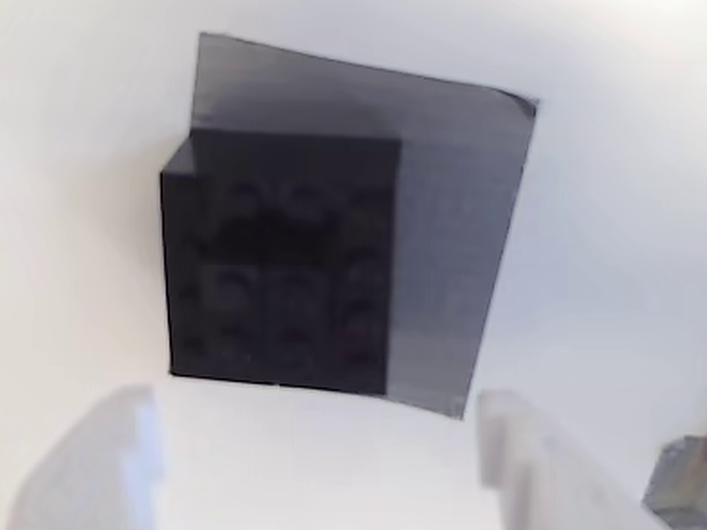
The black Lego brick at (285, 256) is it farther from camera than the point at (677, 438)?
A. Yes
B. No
B
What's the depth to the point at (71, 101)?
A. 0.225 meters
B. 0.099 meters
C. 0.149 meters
C
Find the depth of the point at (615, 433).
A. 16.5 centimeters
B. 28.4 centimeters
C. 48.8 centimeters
A
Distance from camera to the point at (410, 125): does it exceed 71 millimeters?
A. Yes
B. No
A
